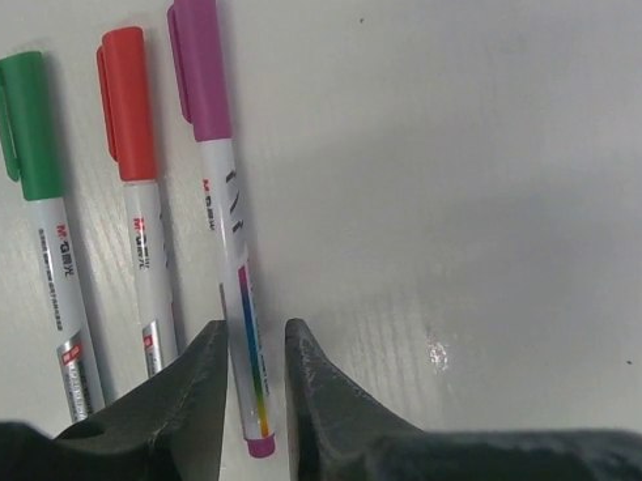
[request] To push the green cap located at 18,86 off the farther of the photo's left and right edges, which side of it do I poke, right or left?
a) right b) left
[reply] b) left
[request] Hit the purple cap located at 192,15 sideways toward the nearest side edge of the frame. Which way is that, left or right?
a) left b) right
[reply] a) left
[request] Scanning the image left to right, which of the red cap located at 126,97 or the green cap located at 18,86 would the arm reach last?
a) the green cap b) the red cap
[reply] b) the red cap
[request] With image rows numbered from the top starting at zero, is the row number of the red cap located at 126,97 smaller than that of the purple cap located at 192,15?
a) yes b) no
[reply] b) no
